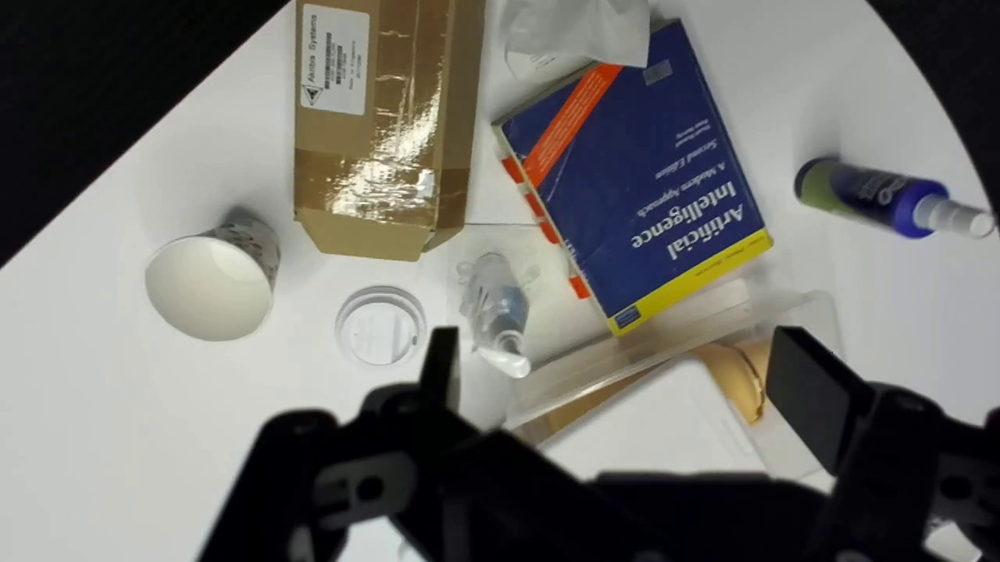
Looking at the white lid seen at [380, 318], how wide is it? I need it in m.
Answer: Something like 0.087 metres.
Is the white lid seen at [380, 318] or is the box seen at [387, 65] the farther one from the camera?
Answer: Probably the white lid.
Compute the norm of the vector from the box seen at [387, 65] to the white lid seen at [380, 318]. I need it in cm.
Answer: Around 23.9 centimetres.
